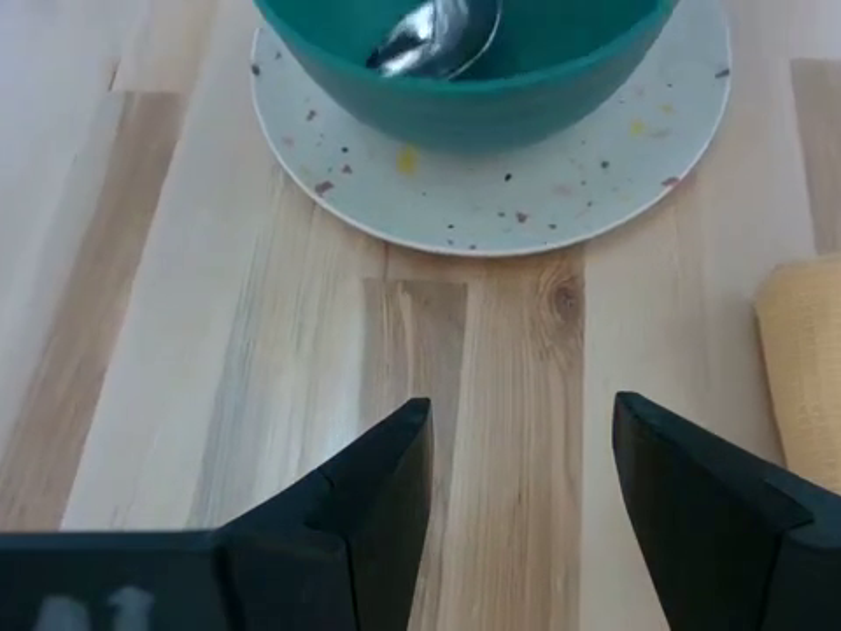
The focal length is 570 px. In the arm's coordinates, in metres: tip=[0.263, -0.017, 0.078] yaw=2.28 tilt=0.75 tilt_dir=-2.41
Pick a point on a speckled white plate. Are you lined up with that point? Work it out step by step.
Speckled white plate: at (480, 193)
Where the gripper would land if lowered straight down: (505, 479)
Error right in the image ≈ -0.008 m
Error up in the image ≈ 0.111 m
Image right, in the arm's axes = (cos(yaw), sin(yaw)) = (cos(2.28), sin(2.28)) = (-0.651, 0.759)
Image up, in the arm's axes = (-sin(yaw), cos(yaw)) = (-0.759, -0.651)
Move = error right × image right + error up × image up = -0.008 × (-0.651, 0.759) + 0.111 × (-0.759, -0.651) = (-0.079, -0.078) m
Target = tip + move = (0.263, -0.017) + (-0.079, -0.078) = (0.184, -0.095) m
Distance to move = √((-0.079)² + (-0.078)²) = 0.111 m
Lined up (within 0.02 m)? 0.111 ≥ 0.02, so no
